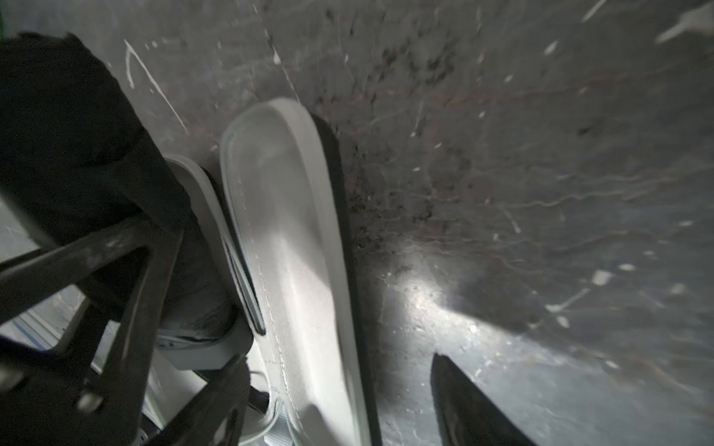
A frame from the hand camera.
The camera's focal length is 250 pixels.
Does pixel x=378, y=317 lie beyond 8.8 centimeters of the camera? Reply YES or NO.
YES
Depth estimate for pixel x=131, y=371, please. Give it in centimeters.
8.3 centimeters
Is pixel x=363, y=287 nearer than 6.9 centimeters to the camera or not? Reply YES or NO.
NO
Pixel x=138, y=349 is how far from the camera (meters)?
0.087 meters
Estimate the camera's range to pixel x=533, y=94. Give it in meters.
0.085 meters
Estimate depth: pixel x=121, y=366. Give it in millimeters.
82 millimeters
